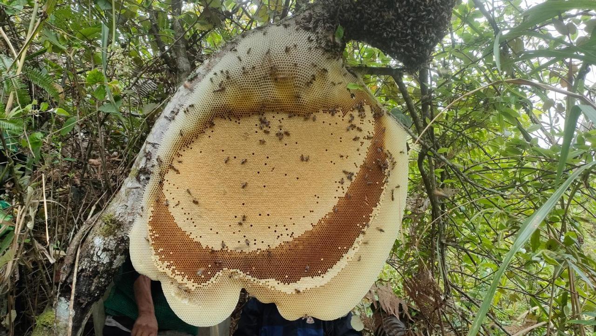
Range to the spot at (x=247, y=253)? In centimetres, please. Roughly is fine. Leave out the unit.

138

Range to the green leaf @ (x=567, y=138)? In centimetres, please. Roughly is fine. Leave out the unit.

96

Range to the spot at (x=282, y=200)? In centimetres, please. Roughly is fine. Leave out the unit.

140

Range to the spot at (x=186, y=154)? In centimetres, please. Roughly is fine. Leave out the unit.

137

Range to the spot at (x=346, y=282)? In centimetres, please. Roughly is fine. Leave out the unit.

136

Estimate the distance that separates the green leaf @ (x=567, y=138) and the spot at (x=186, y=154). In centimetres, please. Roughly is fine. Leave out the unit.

117

